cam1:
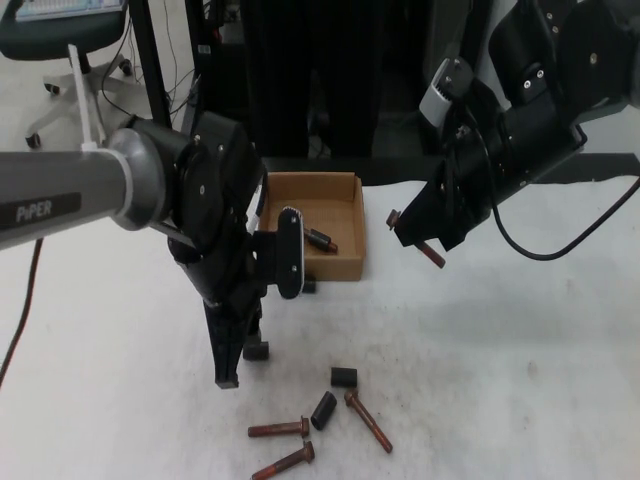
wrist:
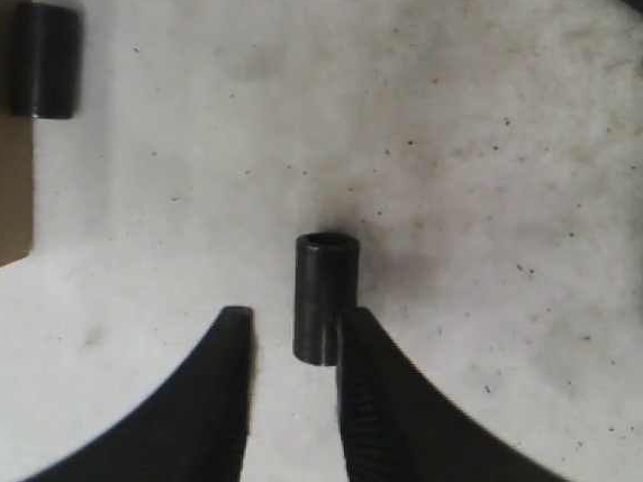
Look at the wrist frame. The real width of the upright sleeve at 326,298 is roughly 1.7 cm.
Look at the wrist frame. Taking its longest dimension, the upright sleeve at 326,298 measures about 3.7 cm.
